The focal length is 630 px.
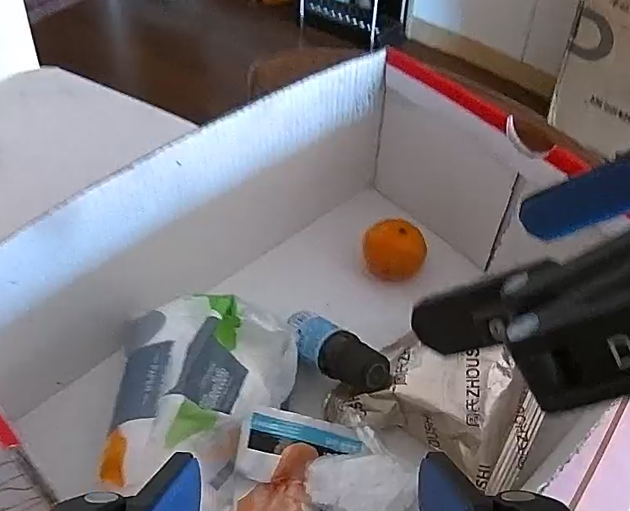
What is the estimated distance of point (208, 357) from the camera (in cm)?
27.0

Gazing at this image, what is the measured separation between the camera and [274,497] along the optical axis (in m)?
0.255

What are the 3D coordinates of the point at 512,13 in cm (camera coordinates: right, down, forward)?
(59.0, -73.7, 174.7)

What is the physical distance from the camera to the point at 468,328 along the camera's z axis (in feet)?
0.524

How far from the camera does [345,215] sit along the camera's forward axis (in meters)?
0.405

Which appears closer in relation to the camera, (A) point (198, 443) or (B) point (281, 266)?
(A) point (198, 443)

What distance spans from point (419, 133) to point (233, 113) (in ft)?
0.382

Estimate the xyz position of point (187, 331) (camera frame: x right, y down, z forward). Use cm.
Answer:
(-5.9, 3.4, 28.6)

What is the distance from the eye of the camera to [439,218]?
386mm

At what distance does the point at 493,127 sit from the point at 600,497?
199 millimetres

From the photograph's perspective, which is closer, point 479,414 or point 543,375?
point 543,375

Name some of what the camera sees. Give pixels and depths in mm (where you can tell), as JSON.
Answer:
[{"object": "orange", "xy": [393, 248], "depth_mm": 354}, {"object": "silver foil pouch", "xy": [452, 410], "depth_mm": 274}, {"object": "blue label", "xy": [310, 330], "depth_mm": 309}, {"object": "box", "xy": [181, 176], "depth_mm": 296}, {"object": "crumpled clear plastic bag", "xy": [369, 497]}]

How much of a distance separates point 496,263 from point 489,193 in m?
0.046

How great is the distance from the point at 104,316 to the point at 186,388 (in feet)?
0.267

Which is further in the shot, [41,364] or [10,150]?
[10,150]

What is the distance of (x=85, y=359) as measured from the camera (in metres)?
0.314

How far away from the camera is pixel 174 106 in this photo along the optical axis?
70.29 inches

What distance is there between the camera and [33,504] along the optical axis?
27.0cm
